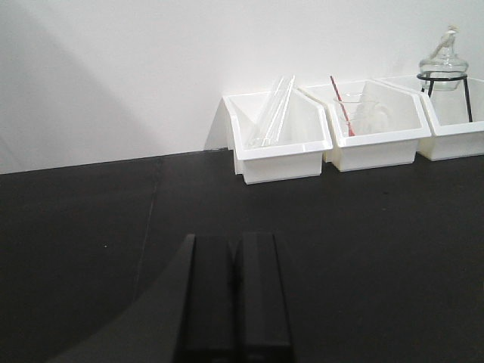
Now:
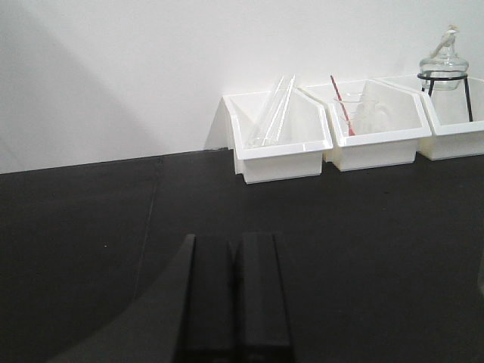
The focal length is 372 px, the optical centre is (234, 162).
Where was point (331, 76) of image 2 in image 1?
[331, 76]
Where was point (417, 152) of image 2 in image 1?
[417, 152]
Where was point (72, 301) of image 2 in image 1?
[72, 301]
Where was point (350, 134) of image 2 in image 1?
[350, 134]
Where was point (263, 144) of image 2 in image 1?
[263, 145]
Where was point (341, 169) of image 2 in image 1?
[341, 170]
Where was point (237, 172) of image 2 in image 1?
[237, 172]
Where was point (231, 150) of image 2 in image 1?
[231, 151]
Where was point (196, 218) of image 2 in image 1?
[196, 218]
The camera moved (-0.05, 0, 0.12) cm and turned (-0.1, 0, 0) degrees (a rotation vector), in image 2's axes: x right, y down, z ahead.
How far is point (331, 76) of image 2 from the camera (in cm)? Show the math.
Match in image 1: (331, 76)
Lens distortion: small
Without the rotation = (331, 76) rotated by (0.1, 0, 0) degrees = (331, 75)
Shift in y = 75 - 76 = -1 px, too small to triangulate
Depth ≈ 79.1 cm
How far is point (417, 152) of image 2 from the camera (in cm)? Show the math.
Match in image 1: (417, 152)
Lens distortion: small
Without the rotation = (417, 152) rotated by (0.1, 0, 0) degrees = (417, 151)
Shift in y = 151 - 152 = -1 px, too small to triangulate
Depth ≈ 67.9 cm
